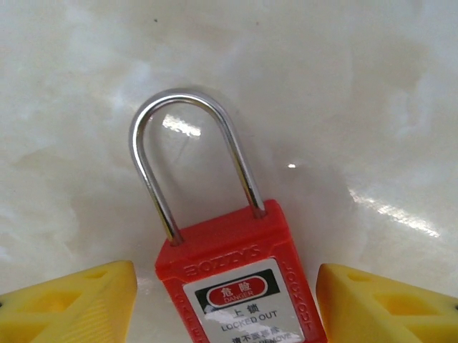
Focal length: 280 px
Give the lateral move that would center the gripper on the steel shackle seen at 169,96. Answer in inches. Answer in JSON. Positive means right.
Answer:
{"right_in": -0.7}
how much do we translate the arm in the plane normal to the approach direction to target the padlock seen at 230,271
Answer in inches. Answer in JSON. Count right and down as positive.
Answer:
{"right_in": 0.0, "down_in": -0.5}
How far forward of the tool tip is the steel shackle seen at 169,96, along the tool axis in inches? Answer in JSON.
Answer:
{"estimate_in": 0.7}
